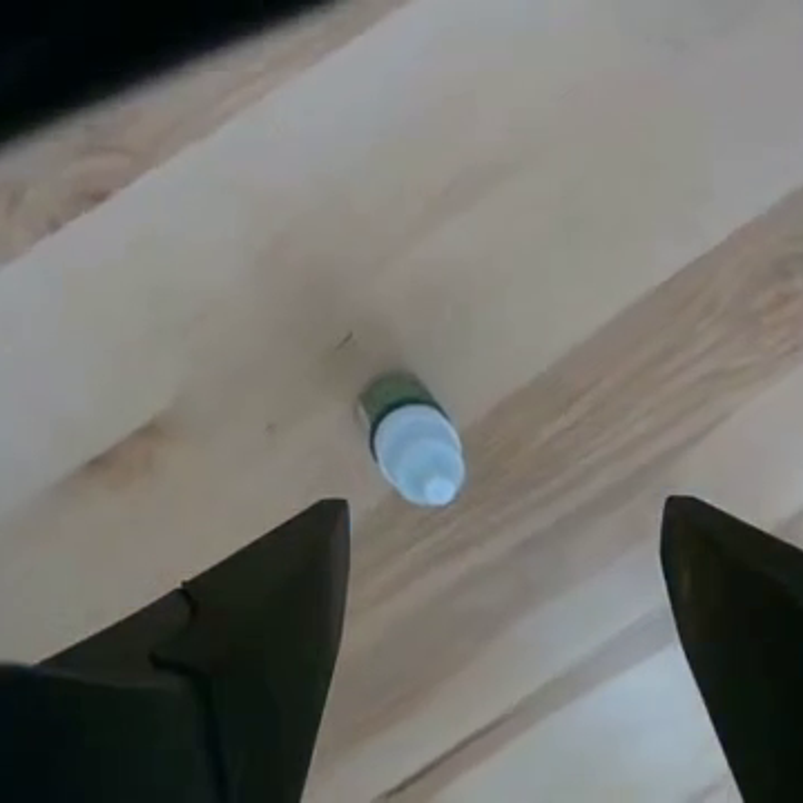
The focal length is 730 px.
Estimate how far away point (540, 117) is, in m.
0.169
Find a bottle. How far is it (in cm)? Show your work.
Position in the image: (413, 438)
Edge pixels: (375, 459), (448, 422)
Size in the image = √((448 - 375)² + (459 - 422)²) = 82 px
Real size ≈ 1.7 cm
Distance = focal length · real size / size in the image = 730 · 1.7 / 82 = 15.1 cm
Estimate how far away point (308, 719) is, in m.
0.087
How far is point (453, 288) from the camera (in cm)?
17.7
